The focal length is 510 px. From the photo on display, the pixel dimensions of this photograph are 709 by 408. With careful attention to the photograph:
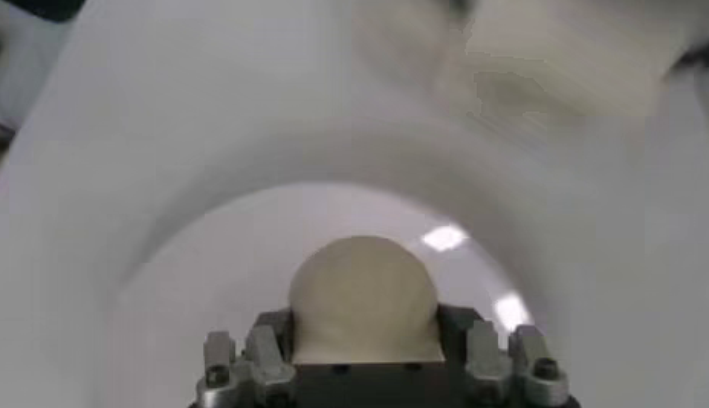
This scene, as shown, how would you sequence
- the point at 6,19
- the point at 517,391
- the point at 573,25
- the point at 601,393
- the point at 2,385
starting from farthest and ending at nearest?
the point at 6,19 > the point at 601,393 > the point at 2,385 > the point at 573,25 > the point at 517,391

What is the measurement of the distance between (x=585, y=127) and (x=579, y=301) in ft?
0.452

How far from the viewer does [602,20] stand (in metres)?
0.189

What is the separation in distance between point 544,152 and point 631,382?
0.193 meters

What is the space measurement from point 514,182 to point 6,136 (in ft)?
2.970

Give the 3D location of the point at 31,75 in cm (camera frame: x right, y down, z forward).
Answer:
(-55.2, -21.9, 85.5)

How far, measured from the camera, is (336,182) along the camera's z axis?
13.58 inches

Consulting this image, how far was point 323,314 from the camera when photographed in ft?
0.696

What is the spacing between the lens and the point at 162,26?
0.368 meters

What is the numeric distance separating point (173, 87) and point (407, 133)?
0.574ft

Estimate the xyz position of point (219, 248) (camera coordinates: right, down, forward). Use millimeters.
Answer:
(-91, 30, 340)

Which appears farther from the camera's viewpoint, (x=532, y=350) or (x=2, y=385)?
(x=2, y=385)

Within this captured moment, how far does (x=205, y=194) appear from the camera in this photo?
362 millimetres

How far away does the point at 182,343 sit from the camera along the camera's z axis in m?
0.342

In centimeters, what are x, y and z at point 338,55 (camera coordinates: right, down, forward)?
(-1.2, -11.2, 38.2)

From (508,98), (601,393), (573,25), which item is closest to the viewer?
(573,25)

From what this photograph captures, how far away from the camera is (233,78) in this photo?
0.371 metres

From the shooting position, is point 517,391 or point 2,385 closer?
point 517,391

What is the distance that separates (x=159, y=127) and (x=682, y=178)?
1.351 feet

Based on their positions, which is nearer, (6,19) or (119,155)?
(119,155)

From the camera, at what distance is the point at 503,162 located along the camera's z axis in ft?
1.282

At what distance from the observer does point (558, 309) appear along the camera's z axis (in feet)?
1.269

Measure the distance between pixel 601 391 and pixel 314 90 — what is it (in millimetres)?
319
